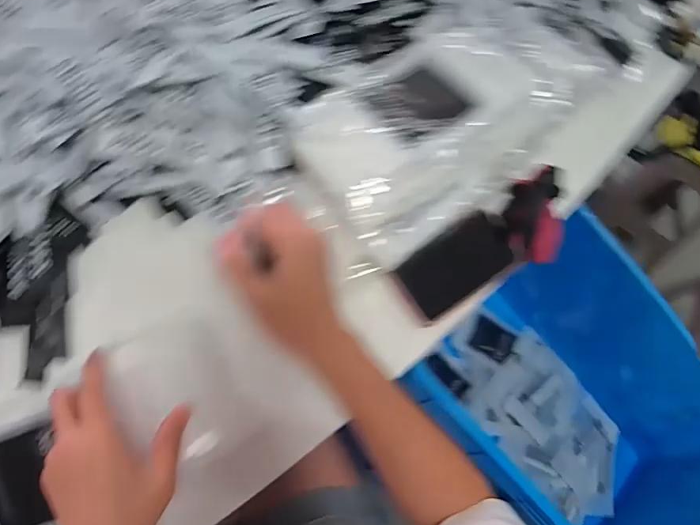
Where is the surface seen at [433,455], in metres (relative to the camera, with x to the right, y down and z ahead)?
(0.063, 0.140, 0.333)

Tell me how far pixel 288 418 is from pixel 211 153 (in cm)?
24.2

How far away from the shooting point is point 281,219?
0.31 m

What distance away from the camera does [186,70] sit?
1.351 feet

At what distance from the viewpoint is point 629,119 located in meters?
0.70

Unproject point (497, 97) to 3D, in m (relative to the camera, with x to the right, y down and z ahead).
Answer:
(0.149, -0.164, 0.452)

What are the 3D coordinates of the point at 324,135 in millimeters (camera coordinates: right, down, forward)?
(-21, -110, 413)

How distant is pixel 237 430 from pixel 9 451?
0.19 meters

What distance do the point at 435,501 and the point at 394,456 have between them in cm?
5.7

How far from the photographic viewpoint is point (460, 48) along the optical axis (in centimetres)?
48.2

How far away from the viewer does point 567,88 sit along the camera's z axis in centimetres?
51.8

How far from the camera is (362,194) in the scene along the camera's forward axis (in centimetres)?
40.7

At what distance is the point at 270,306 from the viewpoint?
0.978 feet

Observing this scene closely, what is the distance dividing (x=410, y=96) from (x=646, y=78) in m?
0.66

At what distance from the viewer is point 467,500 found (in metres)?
0.35

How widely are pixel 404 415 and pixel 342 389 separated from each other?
51 mm

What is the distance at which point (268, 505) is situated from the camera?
489 mm
